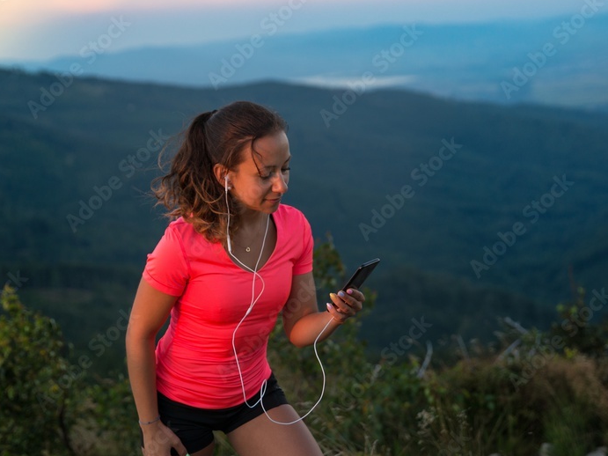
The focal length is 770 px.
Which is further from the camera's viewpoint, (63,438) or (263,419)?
(63,438)

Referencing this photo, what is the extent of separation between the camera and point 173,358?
254 centimetres

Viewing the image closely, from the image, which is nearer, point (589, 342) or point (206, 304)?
point (206, 304)

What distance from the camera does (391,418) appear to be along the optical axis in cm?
463

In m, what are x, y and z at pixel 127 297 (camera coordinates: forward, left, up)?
(60.81, 13.95, -5.45)

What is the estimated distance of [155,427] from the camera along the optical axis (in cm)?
247

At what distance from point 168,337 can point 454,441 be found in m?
2.15

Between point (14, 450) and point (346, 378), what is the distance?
213 centimetres

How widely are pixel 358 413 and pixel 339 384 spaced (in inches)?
15.7

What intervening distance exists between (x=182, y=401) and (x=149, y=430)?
14cm

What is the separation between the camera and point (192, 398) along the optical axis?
2521 mm

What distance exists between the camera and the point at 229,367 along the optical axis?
2520 millimetres

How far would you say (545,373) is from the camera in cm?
478

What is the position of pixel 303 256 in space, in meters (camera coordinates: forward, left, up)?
(2.68, 0.00, -0.10)

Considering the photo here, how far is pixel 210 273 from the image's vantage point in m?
2.41

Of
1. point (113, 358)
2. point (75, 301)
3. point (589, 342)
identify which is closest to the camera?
point (589, 342)

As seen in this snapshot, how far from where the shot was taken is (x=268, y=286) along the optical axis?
2489 millimetres

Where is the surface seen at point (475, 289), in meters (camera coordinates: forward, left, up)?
(64.85, -14.49, -5.17)

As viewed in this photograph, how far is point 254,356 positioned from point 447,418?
1.99m

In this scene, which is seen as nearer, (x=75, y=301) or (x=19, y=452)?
(x=19, y=452)

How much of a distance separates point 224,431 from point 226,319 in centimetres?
42

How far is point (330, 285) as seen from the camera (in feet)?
18.2

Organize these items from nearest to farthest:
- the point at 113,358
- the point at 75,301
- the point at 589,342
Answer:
the point at 589,342, the point at 113,358, the point at 75,301
